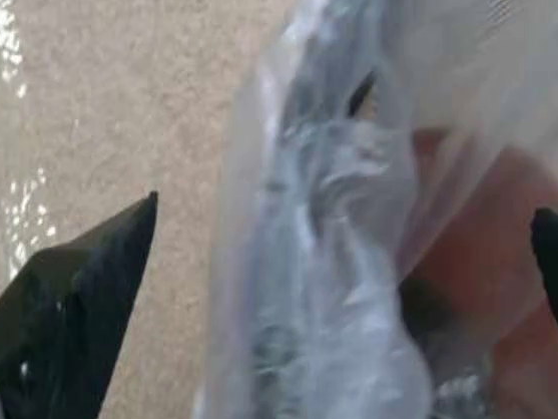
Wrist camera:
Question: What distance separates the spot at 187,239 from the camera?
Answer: About 35.7 cm from the camera.

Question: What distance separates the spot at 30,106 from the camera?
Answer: About 36.6 cm from the camera.

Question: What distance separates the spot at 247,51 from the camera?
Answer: About 41.1 cm from the camera.

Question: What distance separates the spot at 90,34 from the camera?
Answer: About 39.1 cm from the camera.

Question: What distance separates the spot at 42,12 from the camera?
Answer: About 39.0 cm from the camera.

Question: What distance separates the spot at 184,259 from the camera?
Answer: About 35.3 cm from the camera.

